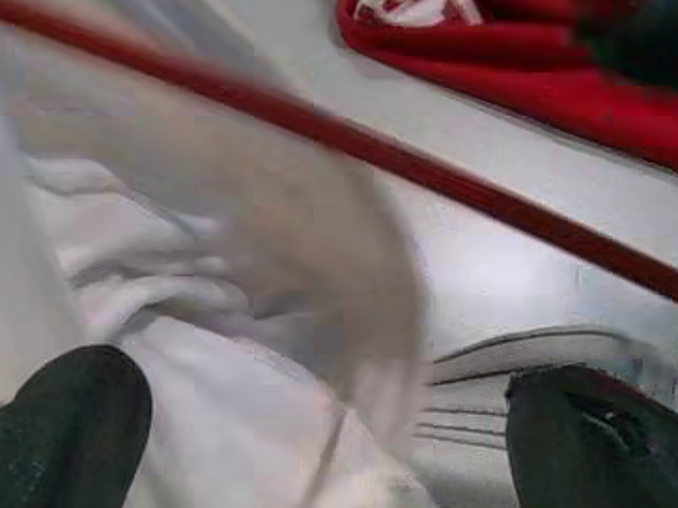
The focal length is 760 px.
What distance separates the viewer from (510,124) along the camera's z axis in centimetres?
36.7

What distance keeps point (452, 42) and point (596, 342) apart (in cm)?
24.2

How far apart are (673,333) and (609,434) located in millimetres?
197

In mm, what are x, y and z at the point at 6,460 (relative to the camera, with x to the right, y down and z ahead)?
(-31, 19, 65)

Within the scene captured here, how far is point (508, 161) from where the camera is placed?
1.129ft

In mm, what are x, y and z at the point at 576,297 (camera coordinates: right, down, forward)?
(82, 16, 273)

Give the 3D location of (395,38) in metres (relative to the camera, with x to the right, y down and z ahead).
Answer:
(0.028, -0.115, 0.421)

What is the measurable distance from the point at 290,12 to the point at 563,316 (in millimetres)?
308

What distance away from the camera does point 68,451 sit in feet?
0.224

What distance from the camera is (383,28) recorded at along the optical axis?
16.69 inches

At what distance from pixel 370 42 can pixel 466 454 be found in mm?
295

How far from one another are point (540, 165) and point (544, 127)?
0.095ft

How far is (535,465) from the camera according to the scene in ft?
0.308

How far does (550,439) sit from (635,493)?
0.065 feet

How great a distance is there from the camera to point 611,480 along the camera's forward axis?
0.074 metres

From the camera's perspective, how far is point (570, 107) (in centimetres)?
35.4

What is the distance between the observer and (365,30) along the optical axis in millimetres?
430

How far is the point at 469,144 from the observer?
14.08 inches
